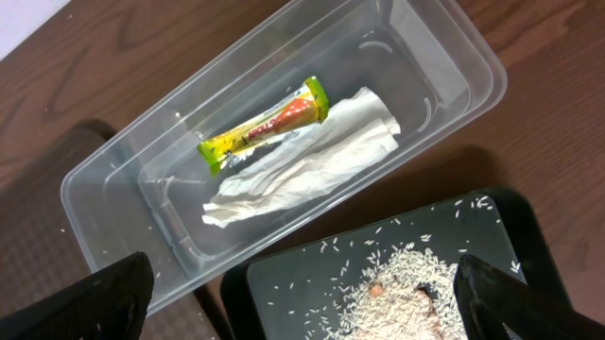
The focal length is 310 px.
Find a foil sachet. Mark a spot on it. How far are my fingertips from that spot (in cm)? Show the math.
Where the fingertips would meet: at (299, 281), depth: about 9.5 cm
Foil sachet: at (265, 127), depth: about 29.2 cm
Forward = object depth - fingertip depth = 29.2 - 9.5 = 19.7 cm
Right of the fingertips: about -3.3 cm
Down from the fingertips: about -7.3 cm
Straight-line distance = sqrt(forward^2 + right^2 + down^2) = sqrt(19.7^2 + (-3.3)^2 + (-7.3)^2) = 21.3 cm
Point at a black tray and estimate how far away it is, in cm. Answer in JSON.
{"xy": [283, 282], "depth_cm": 31.3}
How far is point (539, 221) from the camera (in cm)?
26.6
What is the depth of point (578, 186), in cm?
26.0
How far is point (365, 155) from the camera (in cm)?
26.8
